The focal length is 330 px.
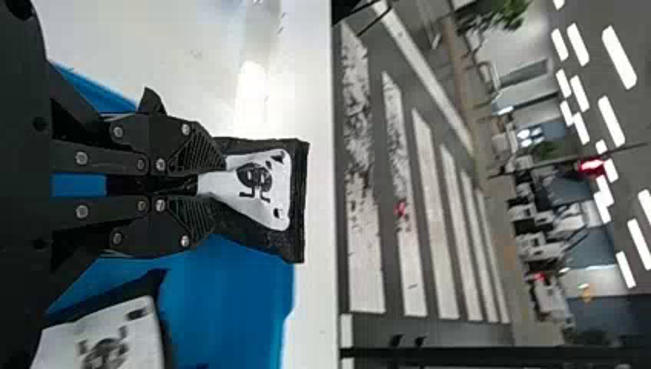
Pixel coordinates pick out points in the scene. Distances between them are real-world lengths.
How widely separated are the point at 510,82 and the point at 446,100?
2.44 metres

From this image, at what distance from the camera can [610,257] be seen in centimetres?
575.9

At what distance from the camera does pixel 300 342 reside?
1.292 feet

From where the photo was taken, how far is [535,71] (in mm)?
6734

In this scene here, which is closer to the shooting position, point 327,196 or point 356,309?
point 327,196

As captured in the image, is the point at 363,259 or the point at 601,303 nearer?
the point at 363,259

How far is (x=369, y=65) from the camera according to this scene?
304.4 cm

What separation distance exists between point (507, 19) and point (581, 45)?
1.68m

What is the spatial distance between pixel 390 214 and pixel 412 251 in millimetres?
416

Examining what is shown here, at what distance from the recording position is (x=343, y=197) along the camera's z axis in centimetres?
205.4

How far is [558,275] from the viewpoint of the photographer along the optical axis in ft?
20.24

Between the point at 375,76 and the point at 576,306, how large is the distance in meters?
5.72

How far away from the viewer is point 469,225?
15.279ft

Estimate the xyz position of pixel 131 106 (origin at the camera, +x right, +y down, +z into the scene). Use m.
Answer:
(-0.132, -0.051, 0.220)

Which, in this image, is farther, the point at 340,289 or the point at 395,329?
the point at 395,329

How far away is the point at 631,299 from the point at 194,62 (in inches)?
60.91

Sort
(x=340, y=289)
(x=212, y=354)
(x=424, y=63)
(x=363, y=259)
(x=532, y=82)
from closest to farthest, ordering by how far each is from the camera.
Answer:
(x=212, y=354) → (x=340, y=289) → (x=363, y=259) → (x=424, y=63) → (x=532, y=82)

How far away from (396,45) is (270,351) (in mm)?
4218

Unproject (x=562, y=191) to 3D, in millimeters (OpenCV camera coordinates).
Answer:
(4488, 159, 6375)

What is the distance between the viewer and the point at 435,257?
319.2 centimetres

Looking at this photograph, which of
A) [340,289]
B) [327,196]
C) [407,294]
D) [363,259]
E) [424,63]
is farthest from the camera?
[424,63]

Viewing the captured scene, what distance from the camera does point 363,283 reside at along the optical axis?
1.98 metres

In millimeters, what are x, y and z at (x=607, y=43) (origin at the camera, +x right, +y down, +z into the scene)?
(4403, -2214, 5252)
